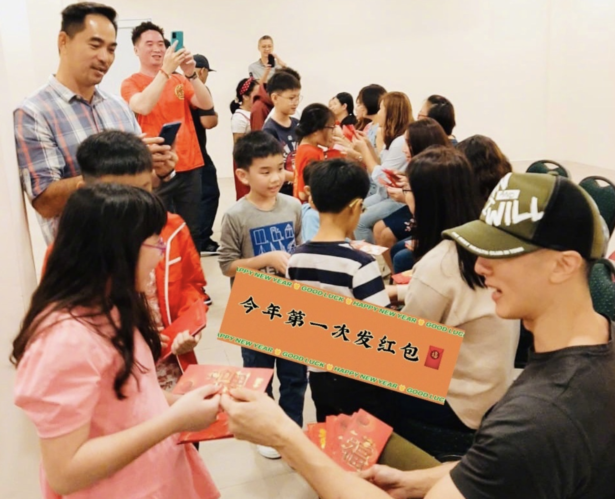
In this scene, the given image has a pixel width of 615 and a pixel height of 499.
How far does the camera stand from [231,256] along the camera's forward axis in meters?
2.31

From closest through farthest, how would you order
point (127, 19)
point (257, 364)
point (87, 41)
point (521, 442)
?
1. point (521, 442)
2. point (87, 41)
3. point (257, 364)
4. point (127, 19)

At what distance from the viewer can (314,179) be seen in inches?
73.9

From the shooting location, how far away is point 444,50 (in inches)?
328

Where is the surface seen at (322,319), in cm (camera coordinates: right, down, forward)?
(3, 16, 125)

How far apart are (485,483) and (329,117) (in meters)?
2.63

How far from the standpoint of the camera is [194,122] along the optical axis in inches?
161

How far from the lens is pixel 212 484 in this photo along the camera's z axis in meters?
1.31

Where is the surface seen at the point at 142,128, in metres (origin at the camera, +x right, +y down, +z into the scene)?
(-1.01, -0.74, 3.41)

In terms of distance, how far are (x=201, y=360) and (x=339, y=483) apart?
2.18 m

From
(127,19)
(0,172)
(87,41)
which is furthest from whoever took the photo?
(127,19)

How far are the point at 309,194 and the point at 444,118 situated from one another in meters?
1.79

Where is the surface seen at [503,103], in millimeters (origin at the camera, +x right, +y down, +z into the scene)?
(3045, -2281, 8695)

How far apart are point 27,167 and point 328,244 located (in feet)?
3.41

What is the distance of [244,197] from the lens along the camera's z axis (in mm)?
2385

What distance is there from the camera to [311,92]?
800 centimetres

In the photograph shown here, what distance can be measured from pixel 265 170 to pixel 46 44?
1.97 m

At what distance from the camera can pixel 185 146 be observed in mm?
3635

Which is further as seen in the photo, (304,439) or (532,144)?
(532,144)

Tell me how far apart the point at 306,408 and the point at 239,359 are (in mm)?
592

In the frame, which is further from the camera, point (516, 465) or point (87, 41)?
point (87, 41)

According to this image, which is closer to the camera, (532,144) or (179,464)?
(179,464)

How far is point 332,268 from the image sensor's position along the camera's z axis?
1.73m
